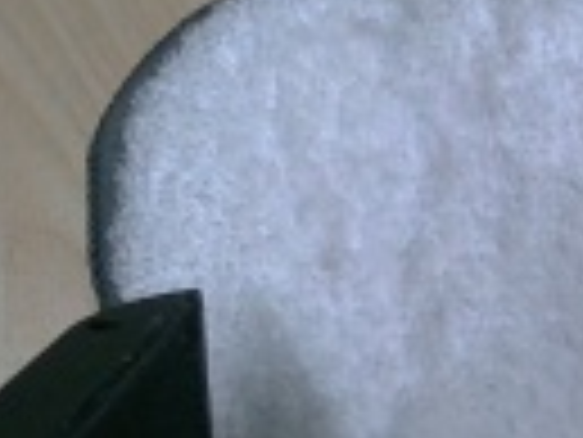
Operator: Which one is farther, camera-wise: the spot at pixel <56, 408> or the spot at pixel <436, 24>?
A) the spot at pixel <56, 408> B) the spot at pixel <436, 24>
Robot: B
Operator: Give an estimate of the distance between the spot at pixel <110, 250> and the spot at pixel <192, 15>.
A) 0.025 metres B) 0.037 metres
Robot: B
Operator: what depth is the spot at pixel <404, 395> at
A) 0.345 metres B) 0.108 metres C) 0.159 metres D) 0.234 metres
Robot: B
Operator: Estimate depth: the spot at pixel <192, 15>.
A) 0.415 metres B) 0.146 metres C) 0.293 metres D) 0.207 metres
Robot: B
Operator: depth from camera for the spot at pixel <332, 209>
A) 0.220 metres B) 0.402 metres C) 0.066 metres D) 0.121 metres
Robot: D
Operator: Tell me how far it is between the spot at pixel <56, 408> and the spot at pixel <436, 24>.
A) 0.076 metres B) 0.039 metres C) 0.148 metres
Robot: A
